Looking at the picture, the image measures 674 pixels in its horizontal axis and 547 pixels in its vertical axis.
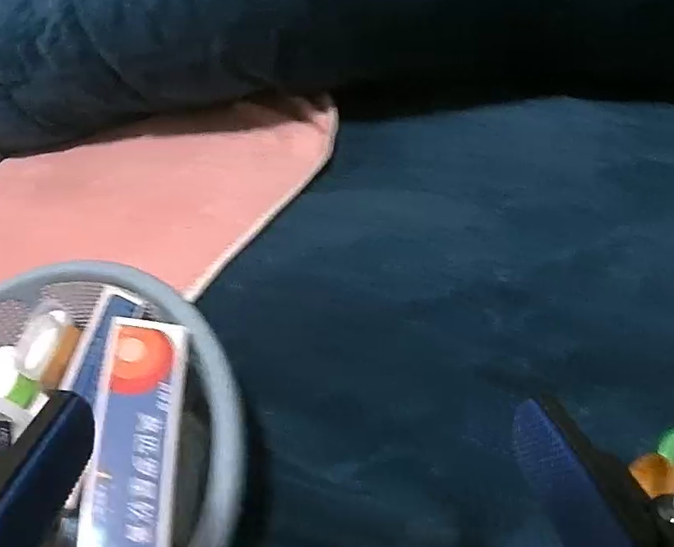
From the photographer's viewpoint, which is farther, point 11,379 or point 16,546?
point 11,379

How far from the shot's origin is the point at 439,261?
1.139 feet

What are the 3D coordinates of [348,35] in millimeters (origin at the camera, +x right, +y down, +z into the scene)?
(12, -204, 402)

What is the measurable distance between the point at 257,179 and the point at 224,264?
11.1 centimetres

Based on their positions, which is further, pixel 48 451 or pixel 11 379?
pixel 11 379

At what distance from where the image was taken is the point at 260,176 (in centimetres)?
44.9

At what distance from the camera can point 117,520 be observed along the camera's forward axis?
0.17 metres

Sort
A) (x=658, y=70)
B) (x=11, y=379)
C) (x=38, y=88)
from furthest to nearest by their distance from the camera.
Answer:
(x=38, y=88), (x=658, y=70), (x=11, y=379)

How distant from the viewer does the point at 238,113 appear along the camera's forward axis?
537 mm

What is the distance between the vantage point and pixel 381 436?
0.859ft

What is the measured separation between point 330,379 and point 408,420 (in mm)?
53

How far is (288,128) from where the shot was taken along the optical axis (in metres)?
0.50

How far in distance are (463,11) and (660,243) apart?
0.24 metres

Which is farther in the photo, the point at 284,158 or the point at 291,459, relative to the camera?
the point at 284,158

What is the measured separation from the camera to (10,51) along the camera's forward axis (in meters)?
0.47

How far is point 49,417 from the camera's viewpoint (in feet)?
0.30

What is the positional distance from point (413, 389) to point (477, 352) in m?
0.04

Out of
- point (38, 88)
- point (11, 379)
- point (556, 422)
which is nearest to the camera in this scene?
point (556, 422)

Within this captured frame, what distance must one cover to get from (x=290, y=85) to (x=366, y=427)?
345 millimetres

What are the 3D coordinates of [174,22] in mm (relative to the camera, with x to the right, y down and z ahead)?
(-149, -237, 415)

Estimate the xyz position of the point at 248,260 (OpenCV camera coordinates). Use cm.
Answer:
(-6.6, -1.0, 37.4)

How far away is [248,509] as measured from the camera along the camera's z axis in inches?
9.70

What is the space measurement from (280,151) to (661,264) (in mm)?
350
